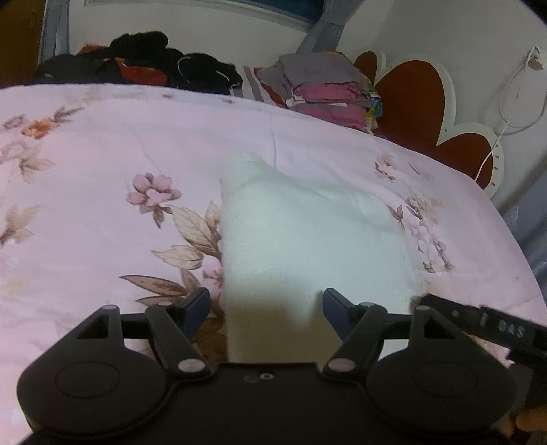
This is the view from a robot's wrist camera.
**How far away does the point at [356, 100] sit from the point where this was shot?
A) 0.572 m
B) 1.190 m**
B

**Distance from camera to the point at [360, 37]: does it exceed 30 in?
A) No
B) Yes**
B

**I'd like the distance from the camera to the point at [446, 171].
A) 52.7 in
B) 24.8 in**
B

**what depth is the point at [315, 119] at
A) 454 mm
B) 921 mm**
A

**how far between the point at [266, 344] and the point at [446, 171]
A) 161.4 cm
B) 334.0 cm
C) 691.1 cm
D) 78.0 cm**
D

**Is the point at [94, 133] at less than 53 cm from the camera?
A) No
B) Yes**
B

